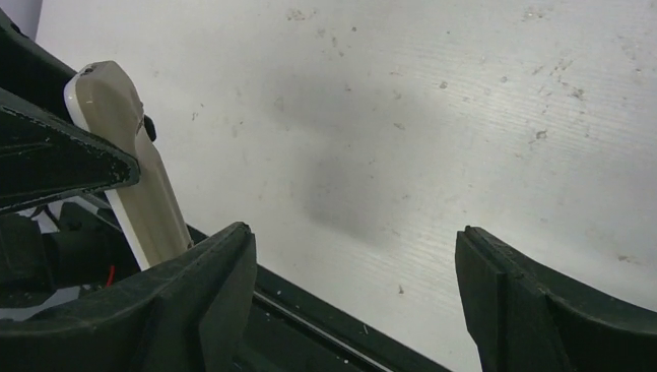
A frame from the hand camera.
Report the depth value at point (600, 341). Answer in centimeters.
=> Roughly 6 cm.
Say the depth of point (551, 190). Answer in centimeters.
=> 27 cm from the camera.
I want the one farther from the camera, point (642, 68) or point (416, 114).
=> Point (416, 114), I'd say.
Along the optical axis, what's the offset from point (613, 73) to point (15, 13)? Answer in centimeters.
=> 39 cm behind.
